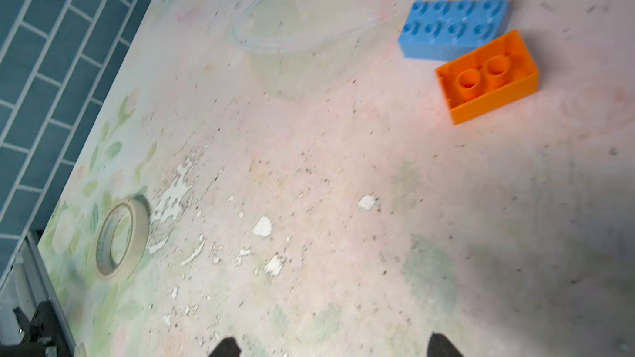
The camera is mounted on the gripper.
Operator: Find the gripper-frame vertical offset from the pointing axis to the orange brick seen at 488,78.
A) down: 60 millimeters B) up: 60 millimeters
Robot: B) up: 60 millimeters
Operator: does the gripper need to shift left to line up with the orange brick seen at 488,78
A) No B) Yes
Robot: A) No
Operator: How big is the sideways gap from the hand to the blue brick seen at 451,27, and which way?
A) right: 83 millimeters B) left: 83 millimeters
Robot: A) right: 83 millimeters
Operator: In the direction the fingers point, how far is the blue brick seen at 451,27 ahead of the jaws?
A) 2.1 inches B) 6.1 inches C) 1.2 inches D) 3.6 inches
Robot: B) 6.1 inches
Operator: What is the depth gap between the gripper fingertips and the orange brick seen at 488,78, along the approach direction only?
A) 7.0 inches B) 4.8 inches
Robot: B) 4.8 inches
